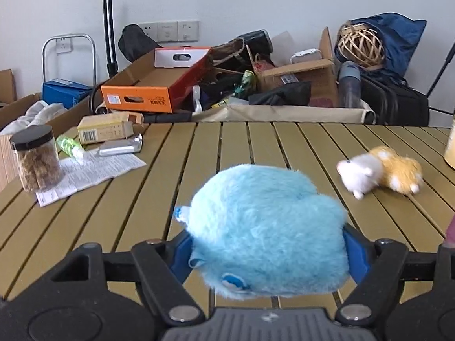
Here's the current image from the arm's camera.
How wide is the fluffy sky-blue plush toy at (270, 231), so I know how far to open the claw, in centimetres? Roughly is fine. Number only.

7

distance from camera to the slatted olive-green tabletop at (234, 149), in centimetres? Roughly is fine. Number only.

57

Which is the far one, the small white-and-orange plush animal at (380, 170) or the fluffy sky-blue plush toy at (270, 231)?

small white-and-orange plush animal

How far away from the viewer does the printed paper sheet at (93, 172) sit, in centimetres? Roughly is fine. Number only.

45

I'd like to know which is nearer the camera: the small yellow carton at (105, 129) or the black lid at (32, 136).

black lid

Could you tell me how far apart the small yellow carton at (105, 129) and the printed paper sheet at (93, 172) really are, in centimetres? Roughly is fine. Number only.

15

